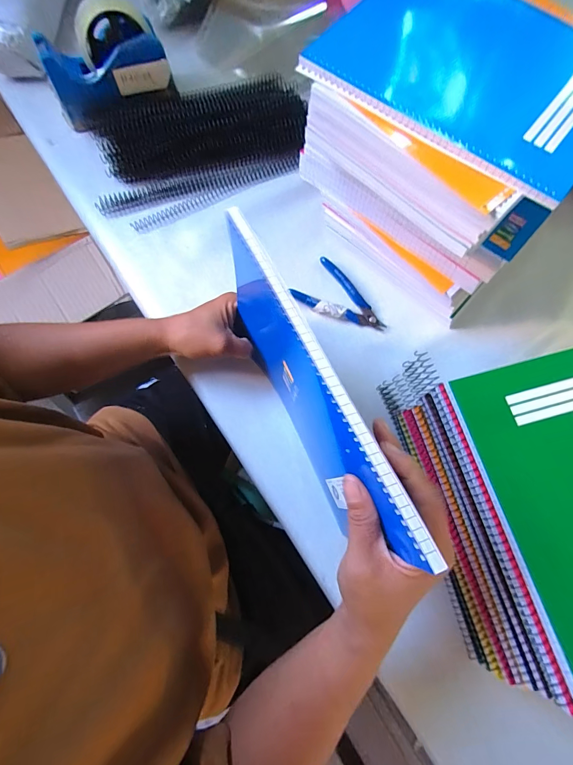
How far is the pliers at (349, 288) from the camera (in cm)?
42.7
